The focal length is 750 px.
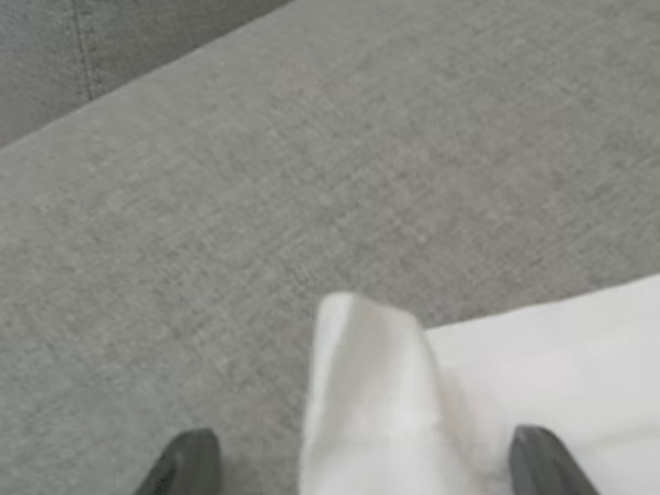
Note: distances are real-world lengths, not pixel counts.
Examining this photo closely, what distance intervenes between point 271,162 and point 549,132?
0.050 m

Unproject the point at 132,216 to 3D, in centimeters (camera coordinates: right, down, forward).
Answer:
(-3.5, -0.5, 13.7)

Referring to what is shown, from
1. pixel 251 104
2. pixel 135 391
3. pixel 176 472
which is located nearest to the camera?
pixel 176 472

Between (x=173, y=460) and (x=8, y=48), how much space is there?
24.7 cm

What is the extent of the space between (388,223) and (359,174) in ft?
0.042

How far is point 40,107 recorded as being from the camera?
30.5 cm

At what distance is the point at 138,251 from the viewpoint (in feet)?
0.432

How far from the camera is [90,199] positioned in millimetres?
140

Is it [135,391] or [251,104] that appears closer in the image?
[135,391]

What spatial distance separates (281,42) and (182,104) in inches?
1.00

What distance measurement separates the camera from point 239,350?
0.119 meters

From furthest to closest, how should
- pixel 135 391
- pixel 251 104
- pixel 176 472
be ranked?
1. pixel 251 104
2. pixel 135 391
3. pixel 176 472

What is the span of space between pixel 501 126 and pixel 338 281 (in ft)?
0.142

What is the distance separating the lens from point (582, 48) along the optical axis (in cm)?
15.2

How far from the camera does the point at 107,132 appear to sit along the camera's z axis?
0.500 feet

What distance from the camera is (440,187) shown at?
132 mm

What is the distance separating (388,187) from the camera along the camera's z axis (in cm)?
13.4

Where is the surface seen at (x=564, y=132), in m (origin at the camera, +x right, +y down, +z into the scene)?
(0.041, -0.020, 0.136)

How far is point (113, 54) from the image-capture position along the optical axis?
0.939ft

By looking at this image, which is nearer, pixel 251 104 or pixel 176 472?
pixel 176 472

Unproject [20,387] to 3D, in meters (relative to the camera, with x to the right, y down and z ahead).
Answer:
(-0.048, 0.022, 0.117)

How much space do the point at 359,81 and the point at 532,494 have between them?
92 mm
